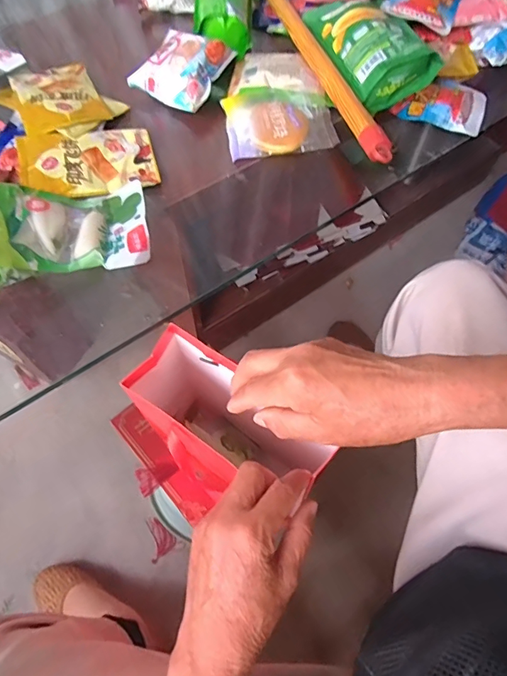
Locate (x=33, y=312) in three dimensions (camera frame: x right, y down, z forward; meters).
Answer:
(-0.410, -0.048, 0.807)

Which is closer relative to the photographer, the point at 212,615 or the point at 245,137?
the point at 212,615

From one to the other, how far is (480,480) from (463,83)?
20.52 inches

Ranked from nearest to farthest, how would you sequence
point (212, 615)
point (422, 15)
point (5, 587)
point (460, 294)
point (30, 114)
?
point (212, 615) < point (460, 294) < point (30, 114) < point (422, 15) < point (5, 587)

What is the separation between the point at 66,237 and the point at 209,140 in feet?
0.750

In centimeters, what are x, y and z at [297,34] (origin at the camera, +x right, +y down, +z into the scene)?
(6.1, -42.5, 60.9)

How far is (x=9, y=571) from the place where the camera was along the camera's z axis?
726 millimetres

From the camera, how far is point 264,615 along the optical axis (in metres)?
0.291

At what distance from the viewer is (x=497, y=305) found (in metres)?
0.425

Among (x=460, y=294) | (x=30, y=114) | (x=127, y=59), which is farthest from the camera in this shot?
(x=127, y=59)

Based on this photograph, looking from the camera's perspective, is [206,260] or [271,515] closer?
[271,515]

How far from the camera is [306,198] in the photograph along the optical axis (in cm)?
156.7

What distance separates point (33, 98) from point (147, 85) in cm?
14.1

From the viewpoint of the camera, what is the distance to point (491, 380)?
0.264 meters

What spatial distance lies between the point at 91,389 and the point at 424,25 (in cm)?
81.0

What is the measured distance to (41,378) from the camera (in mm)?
873

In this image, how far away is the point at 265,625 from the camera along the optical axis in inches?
11.48

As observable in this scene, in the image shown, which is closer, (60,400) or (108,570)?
(108,570)

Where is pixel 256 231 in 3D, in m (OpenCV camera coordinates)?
(0.011, -0.394, 1.606)

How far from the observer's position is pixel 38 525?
2.518ft

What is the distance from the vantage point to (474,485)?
40.2cm

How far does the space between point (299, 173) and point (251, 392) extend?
1357 millimetres

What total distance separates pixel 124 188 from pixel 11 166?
144 millimetres
